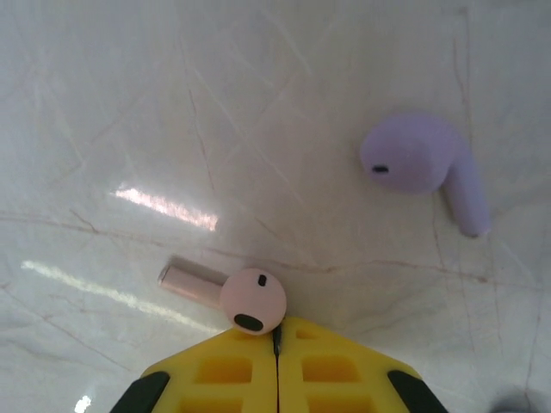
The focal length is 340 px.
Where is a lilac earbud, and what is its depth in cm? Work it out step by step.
Position in the image: (414, 152)
Endpoints: (422, 193), (457, 133)
Apparent size = sqrt((457 - 422)^2 + (193 - 133)^2) = 69 px
Actual size ≈ 1.3 cm
Distance from the camera = focal length * actual size / apparent size = 340 * 1.3 / 69 = 6.4 cm
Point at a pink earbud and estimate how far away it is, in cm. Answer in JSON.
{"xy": [251, 297], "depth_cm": 7.9}
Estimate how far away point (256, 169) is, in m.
0.07
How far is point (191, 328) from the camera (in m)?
0.10
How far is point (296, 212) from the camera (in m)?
0.08
